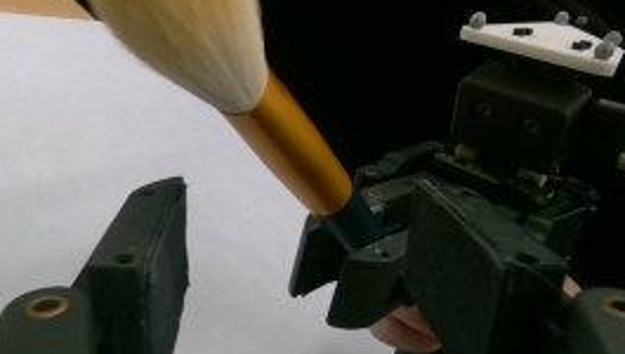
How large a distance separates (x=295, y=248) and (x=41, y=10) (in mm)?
378

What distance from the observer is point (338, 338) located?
0.381 metres

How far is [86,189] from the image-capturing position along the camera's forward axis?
0.326 m

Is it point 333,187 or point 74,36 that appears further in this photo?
point 74,36

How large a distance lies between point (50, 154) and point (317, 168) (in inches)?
11.20

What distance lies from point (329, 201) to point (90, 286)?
0.062m

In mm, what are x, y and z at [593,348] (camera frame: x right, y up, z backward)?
(33, -20, -64)

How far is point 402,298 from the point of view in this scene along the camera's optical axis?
0.511 ft

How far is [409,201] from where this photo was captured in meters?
0.208

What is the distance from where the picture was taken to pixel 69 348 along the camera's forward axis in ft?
0.188

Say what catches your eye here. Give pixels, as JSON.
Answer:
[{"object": "gold ferrule", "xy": [291, 149]}]

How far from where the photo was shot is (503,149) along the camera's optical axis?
21.7 centimetres

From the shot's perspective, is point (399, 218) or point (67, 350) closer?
point (67, 350)

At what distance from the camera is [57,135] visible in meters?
0.350

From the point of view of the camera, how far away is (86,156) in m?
0.352

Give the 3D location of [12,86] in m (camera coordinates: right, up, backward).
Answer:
(-0.222, 0.068, -0.361)

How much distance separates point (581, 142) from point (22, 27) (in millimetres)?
437
